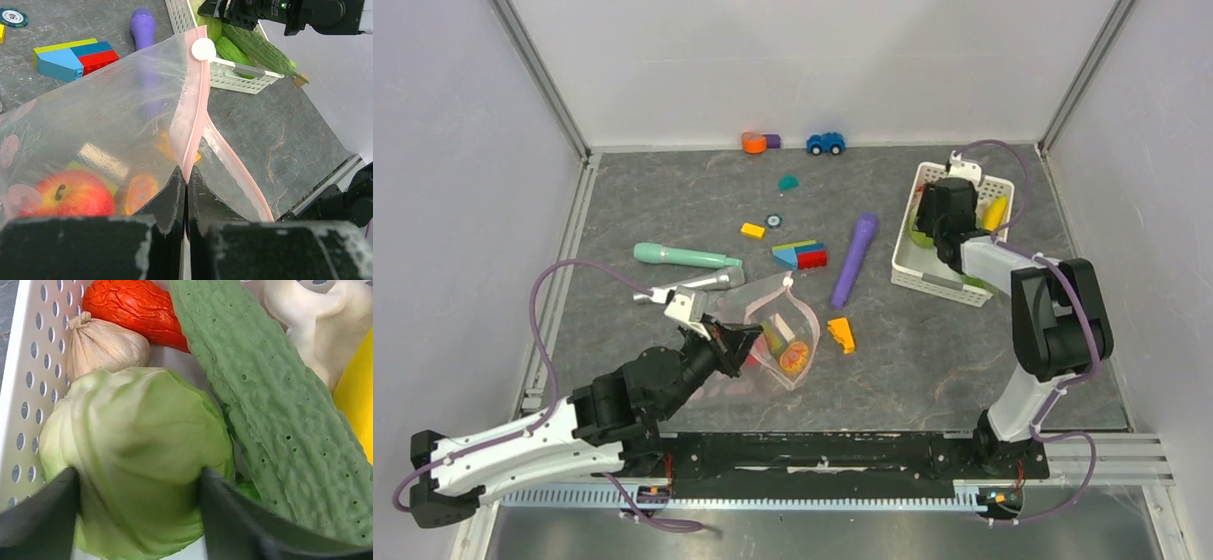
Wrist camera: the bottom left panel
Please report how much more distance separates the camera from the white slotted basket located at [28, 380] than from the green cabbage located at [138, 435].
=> 1.0in
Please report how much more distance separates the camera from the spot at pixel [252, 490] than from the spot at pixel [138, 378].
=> 1.8in
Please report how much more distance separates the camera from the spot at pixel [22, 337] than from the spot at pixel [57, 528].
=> 1.8in
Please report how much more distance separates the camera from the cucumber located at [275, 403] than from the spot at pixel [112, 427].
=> 1.1in
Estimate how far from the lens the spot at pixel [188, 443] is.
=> 5.3in
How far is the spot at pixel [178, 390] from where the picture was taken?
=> 5.6in
